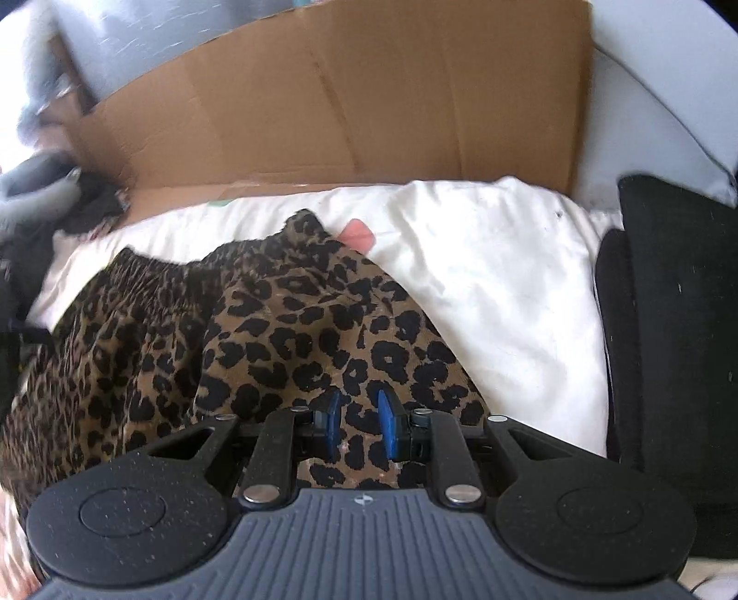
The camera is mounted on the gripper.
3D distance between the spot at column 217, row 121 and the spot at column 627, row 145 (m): 0.484
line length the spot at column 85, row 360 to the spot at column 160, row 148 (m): 0.413
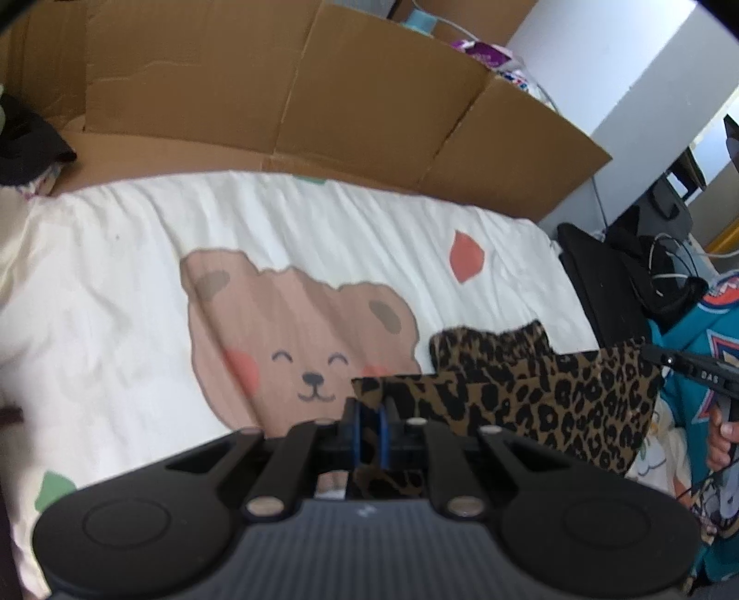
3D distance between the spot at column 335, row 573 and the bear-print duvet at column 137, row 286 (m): 0.253
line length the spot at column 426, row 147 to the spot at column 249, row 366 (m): 0.367
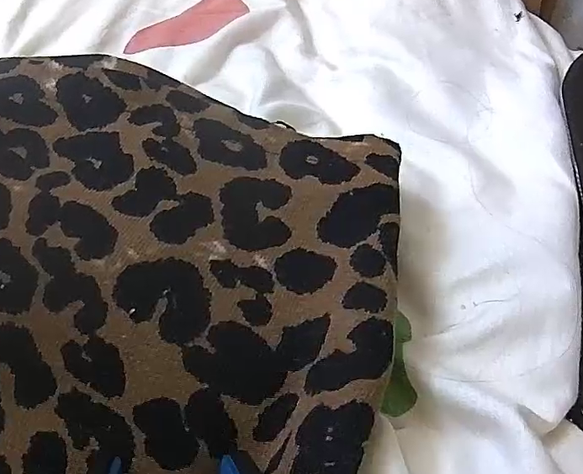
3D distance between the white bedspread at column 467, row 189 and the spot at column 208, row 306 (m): 0.124
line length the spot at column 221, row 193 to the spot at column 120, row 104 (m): 0.056
